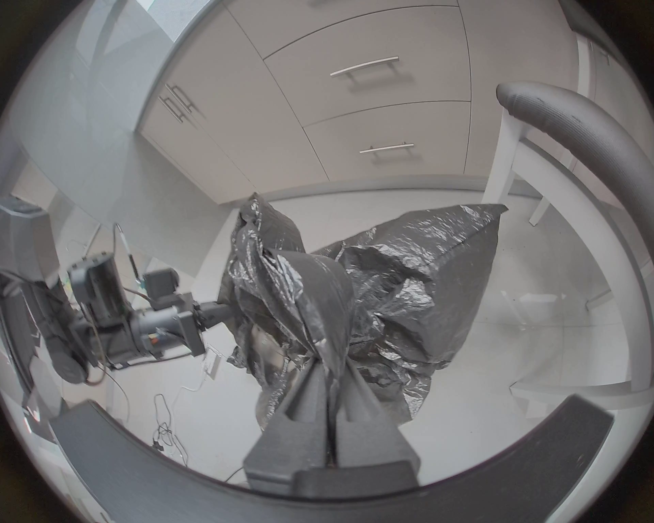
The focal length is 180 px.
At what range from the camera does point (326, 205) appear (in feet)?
2.406

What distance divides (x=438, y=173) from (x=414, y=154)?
99 millimetres

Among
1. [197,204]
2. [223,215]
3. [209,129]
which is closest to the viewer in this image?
[209,129]

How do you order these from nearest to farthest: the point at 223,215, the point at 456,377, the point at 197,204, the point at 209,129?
the point at 456,377
the point at 209,129
the point at 197,204
the point at 223,215

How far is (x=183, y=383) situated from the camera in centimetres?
57.9

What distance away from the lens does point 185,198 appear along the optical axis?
2.585ft

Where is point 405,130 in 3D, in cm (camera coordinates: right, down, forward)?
(20.4, -34.2, 37.4)

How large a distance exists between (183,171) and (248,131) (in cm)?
58.3

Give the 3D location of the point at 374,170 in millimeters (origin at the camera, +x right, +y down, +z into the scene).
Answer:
(153, -297, 526)

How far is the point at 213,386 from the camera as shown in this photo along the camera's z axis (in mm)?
533

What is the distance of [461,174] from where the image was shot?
42.4 cm

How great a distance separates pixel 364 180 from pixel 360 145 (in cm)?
18.8

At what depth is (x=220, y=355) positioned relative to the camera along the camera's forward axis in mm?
591

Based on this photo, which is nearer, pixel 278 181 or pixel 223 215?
pixel 278 181

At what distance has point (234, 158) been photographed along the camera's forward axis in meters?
0.605

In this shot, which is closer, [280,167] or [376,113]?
[376,113]

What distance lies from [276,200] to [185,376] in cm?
101.1

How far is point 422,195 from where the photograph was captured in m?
0.574

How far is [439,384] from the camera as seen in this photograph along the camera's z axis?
1.046 ft

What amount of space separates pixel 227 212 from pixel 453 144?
122.6cm

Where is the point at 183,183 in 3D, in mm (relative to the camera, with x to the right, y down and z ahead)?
(-806, -436, 759)

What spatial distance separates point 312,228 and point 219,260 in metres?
0.573

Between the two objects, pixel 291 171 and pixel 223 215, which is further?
pixel 223 215
